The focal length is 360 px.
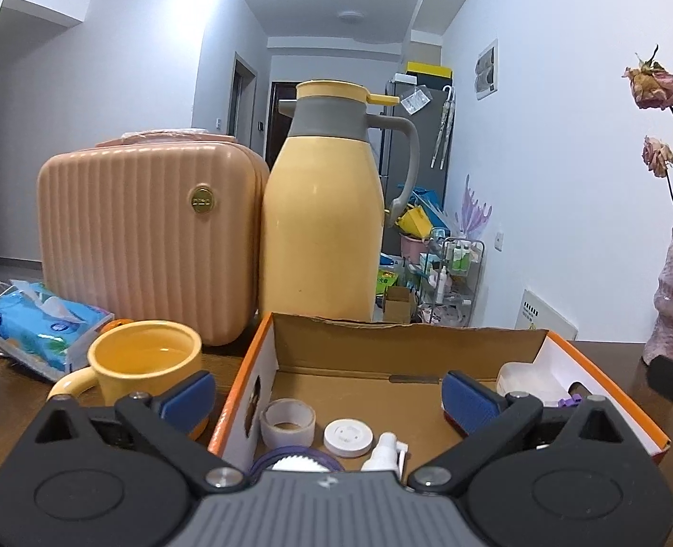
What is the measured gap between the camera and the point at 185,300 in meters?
0.368

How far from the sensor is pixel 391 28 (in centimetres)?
329.7

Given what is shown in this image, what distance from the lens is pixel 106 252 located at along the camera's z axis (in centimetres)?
35.1

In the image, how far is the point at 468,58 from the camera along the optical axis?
2179mm

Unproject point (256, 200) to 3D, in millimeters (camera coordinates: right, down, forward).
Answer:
(-85, -78, 370)

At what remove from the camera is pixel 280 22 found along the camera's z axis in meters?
3.327

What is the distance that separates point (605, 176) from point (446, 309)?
1.291m

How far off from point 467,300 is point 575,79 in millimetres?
1364

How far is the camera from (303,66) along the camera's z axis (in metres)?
4.067

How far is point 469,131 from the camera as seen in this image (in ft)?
7.401

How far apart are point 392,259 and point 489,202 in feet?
3.593

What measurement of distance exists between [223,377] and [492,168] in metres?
1.944

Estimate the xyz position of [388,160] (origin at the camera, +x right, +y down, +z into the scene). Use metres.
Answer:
(0.425, -0.925, 2.791)

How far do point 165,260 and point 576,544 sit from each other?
39.5 centimetres

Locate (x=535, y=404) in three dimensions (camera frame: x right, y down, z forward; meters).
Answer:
(0.056, 0.036, 0.084)

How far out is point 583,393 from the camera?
27.9cm

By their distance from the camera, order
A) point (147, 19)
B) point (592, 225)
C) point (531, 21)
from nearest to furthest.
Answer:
point (592, 225), point (531, 21), point (147, 19)

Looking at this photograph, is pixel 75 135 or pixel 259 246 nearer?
pixel 259 246

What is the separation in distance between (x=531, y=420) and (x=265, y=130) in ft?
15.415

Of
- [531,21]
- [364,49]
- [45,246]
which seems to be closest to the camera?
[45,246]

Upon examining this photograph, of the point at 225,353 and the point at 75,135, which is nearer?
the point at 225,353

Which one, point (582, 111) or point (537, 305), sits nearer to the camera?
point (582, 111)

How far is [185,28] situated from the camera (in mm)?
2071
